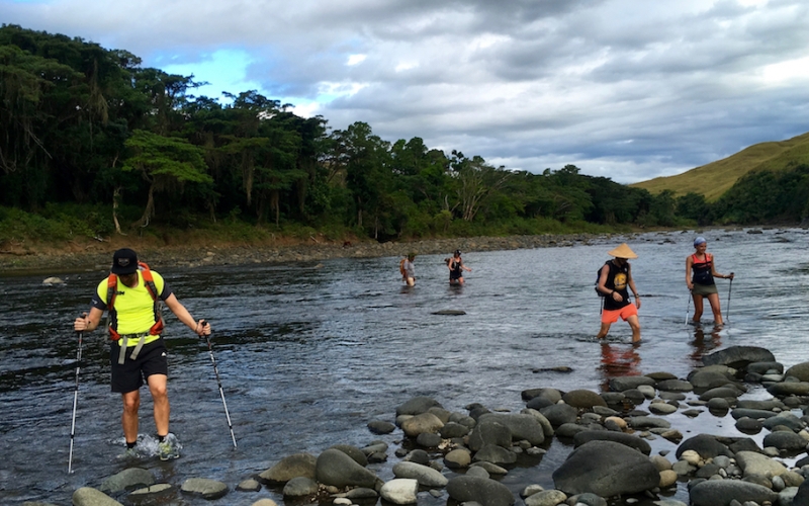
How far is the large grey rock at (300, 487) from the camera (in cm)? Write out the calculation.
Edge pixels: (282, 490), (318, 486)
Actual size ≈ 32.4 cm
Apparent size = sqrt((318 - 282)^2 + (490 - 486)^2) = 36 px
Focal length ≈ 660 px
Depth = focal length * actual size / apparent size = 660 * 32.4 / 36 = 594.0 cm
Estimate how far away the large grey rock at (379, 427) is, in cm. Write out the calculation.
Edge pixels: (367, 426), (395, 428)
Actual size ≈ 34.1 cm
Apparent size = sqrt((395 - 367)^2 + (428 - 426)^2) = 28 px
Depth = focal length * actual size / apparent size = 660 * 34.1 / 28 = 803.8 cm
